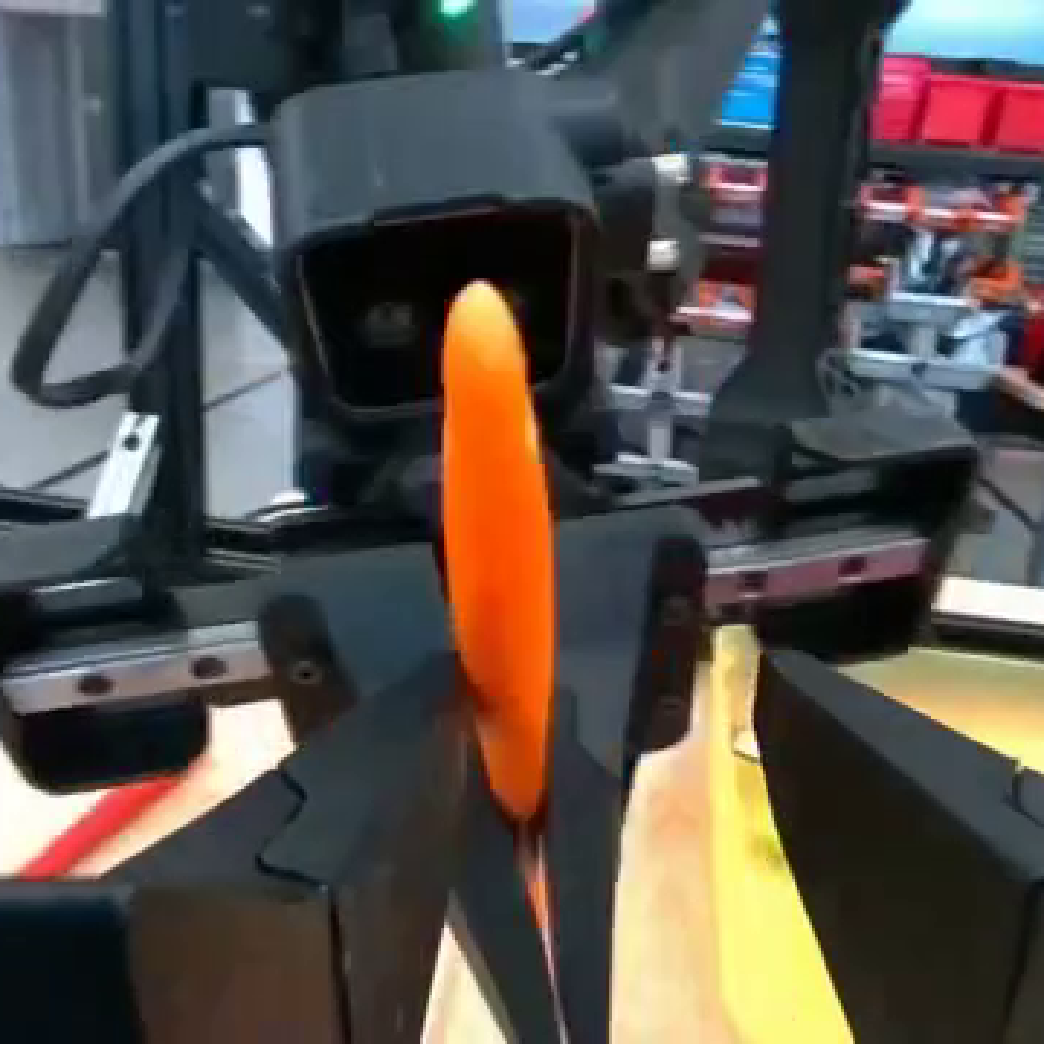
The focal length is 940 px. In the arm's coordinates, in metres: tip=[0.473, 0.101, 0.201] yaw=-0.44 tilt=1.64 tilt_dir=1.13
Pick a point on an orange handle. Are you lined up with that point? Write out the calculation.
Orange handle: at (497, 511)
Going straight down, the gripper lands at: (582, 939)
Offset right in the picture ≈ -0.014 m
Offset up in the picture ≈ -0.011 m (measured parallel to the ground, though from here the point appears above the landing spot)
Picture right, in the arm's axes = (cos(yaw), sin(yaw)) = (cos(-0.44), sin(-0.44)) = (0.905, -0.426)
Picture up, in the arm's axes = (-sin(yaw), cos(yaw)) = (0.426, 0.905)
Move = offset right · picture right + offset up · picture up = -0.014 · (0.905, -0.426) + (-0.011) · (0.426, 0.905) = (-0.017, -0.004) m
Goal = tip + move = (0.473, 0.101) + (-0.017, -0.004) = (0.456, 0.097) m
Length of the move = √((-0.017)² + (-0.004)²) = 0.017 m
Lined up (within 0.02 m)? 0.017 < 0.02, so yes
